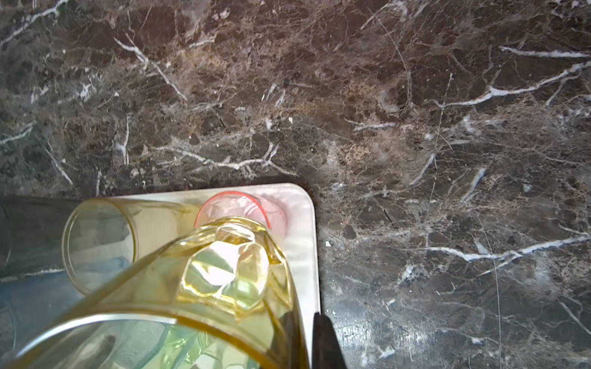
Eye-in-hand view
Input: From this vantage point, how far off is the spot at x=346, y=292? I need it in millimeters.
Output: 313 millimeters
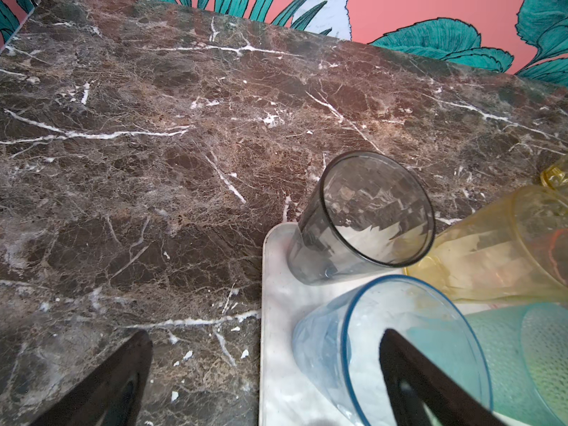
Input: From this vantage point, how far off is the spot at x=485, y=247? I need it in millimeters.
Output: 216 millimeters
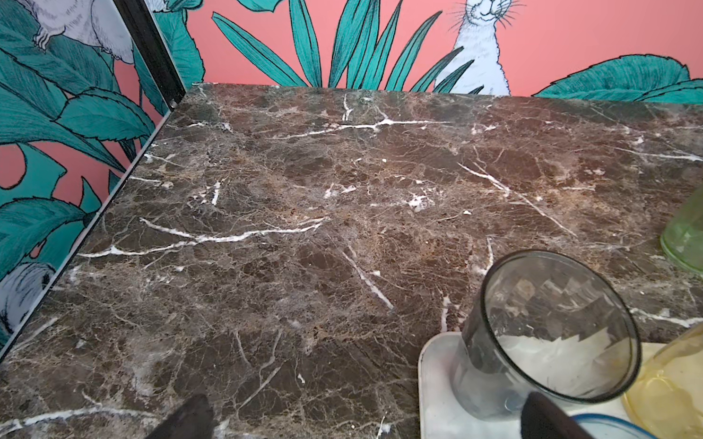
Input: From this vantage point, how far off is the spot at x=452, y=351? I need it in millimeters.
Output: 292 millimeters
